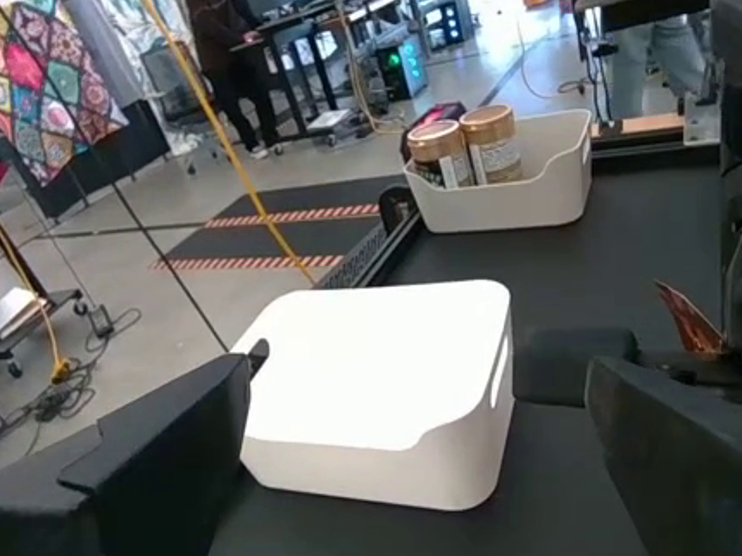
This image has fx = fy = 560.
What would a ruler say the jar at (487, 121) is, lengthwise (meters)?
0.081 m

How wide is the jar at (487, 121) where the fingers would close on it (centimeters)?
4.5 cm

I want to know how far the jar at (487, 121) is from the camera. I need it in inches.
23.1 in

